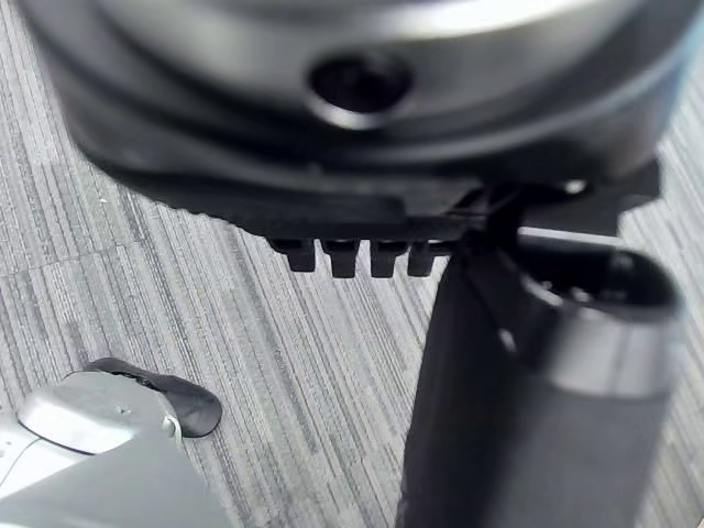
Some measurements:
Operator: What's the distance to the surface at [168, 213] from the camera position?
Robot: 0.507 meters
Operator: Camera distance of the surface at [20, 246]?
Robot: 0.451 meters
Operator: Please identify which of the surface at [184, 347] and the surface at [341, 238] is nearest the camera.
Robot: the surface at [341, 238]
